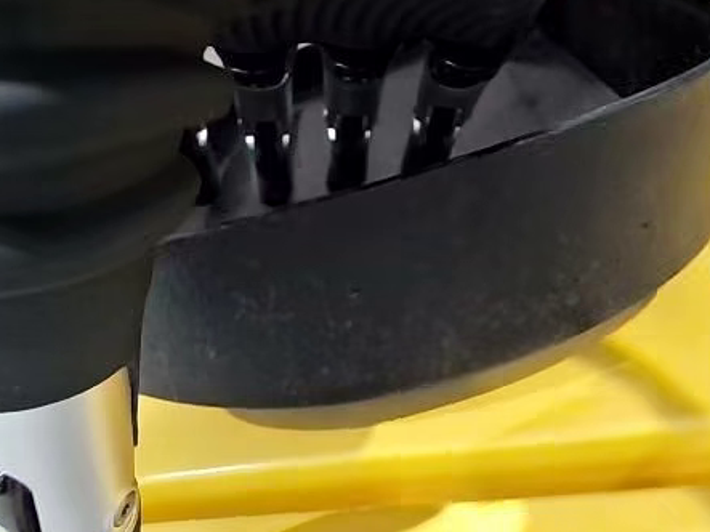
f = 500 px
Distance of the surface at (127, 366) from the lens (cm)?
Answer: about 7.3 cm
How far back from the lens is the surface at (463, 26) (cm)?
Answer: about 9.3 cm
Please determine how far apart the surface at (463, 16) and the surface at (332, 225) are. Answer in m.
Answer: about 0.043 m
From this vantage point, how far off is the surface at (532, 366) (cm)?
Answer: about 12.9 cm
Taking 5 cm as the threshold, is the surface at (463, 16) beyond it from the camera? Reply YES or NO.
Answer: YES
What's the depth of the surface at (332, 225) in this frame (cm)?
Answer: about 9.6 cm
